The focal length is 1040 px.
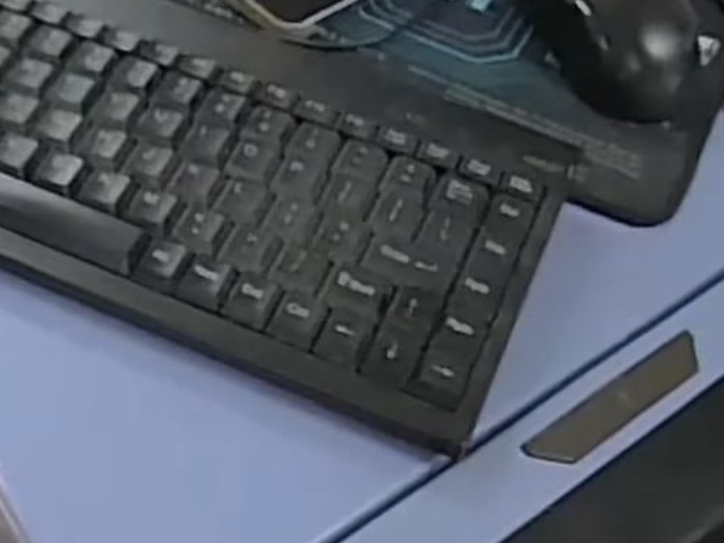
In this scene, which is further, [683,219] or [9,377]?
[683,219]

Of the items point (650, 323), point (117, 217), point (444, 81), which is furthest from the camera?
point (444, 81)

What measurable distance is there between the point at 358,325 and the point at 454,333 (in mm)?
32

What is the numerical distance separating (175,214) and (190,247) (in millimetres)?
16

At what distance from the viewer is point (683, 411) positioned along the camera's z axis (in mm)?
378

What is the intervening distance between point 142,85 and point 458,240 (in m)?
0.135

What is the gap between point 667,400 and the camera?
0.379 meters

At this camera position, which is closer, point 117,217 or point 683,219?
point 117,217

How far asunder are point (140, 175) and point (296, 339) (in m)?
0.087

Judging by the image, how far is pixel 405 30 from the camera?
0.492m

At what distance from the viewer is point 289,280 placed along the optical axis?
35.8 centimetres

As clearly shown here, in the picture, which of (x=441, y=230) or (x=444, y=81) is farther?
(x=444, y=81)

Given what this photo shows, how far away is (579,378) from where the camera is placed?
37.6cm

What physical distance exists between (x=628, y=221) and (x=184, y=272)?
0.598 feet

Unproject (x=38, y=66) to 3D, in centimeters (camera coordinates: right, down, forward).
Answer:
(-12.6, -7.9, 40.1)

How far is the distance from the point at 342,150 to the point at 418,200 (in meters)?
0.035

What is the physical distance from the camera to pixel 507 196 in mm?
395

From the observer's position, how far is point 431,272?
36.9 cm

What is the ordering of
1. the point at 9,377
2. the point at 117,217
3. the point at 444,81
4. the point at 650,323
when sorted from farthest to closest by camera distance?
the point at 444,81, the point at 650,323, the point at 117,217, the point at 9,377

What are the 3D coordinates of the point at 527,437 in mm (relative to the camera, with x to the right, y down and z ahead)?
(55, 56, 357)

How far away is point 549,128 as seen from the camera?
46.3 centimetres

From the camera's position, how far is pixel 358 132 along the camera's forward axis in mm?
404

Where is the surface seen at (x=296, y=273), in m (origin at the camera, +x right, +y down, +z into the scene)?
(-0.023, 0.001, 0.361)
